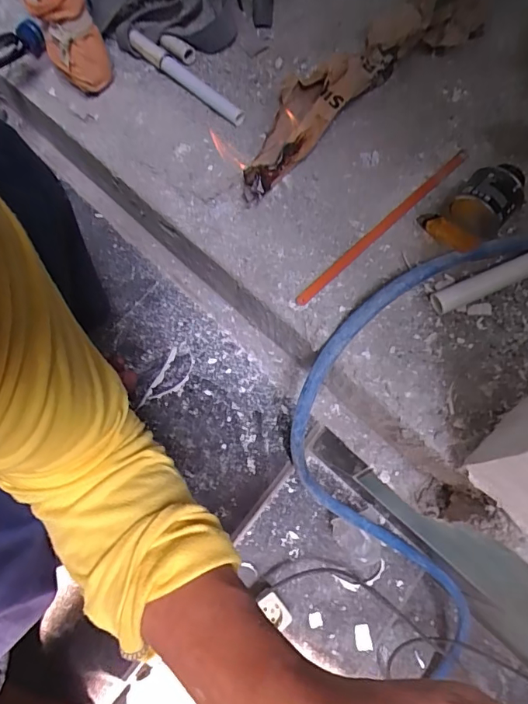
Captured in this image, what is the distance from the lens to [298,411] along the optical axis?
1.765 feet

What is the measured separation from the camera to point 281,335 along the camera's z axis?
59.8cm

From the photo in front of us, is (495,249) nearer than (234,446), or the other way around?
(495,249)

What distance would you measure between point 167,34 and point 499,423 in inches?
26.93

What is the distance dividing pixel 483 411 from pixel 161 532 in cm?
35.9

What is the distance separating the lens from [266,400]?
0.64 metres

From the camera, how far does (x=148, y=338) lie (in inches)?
26.50

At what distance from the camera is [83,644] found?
21.74 inches

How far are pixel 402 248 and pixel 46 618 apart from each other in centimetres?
62.6

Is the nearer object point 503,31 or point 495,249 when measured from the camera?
point 495,249

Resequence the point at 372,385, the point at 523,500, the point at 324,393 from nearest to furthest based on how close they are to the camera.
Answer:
the point at 523,500 < the point at 372,385 < the point at 324,393

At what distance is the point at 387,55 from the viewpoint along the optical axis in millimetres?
580

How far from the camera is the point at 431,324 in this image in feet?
1.69

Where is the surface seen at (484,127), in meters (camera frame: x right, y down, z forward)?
(0.302, -0.307, 0.621)

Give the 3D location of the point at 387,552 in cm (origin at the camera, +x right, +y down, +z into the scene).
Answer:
(20.5, 33.4, 75.6)

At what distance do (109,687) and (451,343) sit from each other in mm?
563

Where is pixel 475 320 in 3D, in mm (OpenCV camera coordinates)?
(238, -35, 511)

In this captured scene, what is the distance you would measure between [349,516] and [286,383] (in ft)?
0.79

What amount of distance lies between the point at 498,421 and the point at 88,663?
547 millimetres

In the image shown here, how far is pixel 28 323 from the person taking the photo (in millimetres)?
239

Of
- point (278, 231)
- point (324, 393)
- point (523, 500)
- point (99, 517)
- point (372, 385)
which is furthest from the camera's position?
point (324, 393)

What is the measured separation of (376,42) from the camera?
0.62 m

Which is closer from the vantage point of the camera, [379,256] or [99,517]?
[99,517]
